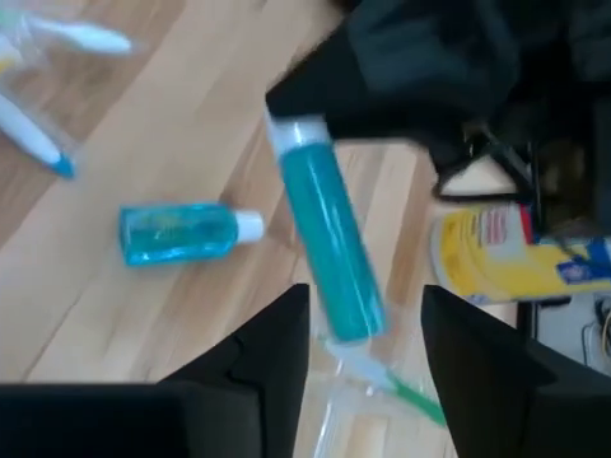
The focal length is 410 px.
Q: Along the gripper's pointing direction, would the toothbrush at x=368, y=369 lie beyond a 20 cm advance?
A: no
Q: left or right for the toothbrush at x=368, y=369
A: right
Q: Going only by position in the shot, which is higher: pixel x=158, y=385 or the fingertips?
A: the fingertips
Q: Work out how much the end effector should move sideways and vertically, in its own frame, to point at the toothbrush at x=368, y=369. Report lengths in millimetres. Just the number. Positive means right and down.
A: [17, 126]
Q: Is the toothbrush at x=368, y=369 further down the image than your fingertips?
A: yes
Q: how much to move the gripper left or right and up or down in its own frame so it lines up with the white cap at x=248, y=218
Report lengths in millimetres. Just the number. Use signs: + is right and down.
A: [-65, 37]
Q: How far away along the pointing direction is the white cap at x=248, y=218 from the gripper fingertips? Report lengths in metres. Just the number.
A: 0.174
